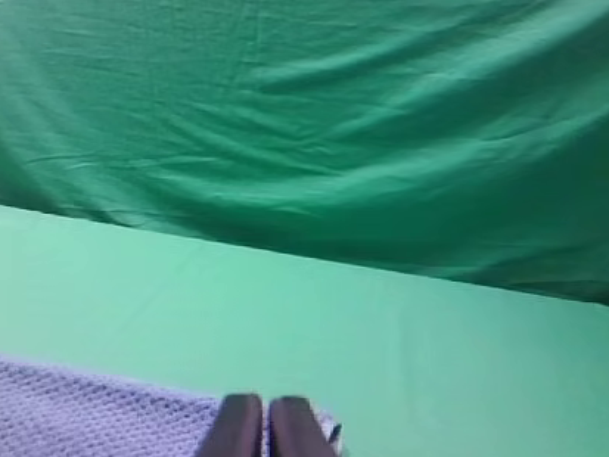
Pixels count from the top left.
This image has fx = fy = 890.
(1) Which lies at the greater depth: the spot at 600,410 or the spot at 303,176?
Solution: spot at 303,176
(2) camera to the spot at 22,279 distance pls
(in meters) Roughly is fine. Just the number.
Solution: 0.85
(3) Please report the distance between the lens and the spot at 118,366. (in meters) Roughly is fine. Just the number.
Solution: 0.71
(4) Using depth, how far is the spot at 137,43 from the spot at 162,224 (meters)? Roughly is fine. Just the number.
Solution: 0.22
(5) How far is the spot at 137,43 from me, looking through this camera (meters)? Roughly is fine. Just the number.
Solution: 1.05
(6) What's the camera depth reading for the spot at 162,224 (meters)? Roughly is fine. Just the number.
Solution: 1.12
(7) please estimate depth for the spot at 126,190
(in meters) Roughly is fine. Just the number.
Solution: 1.11
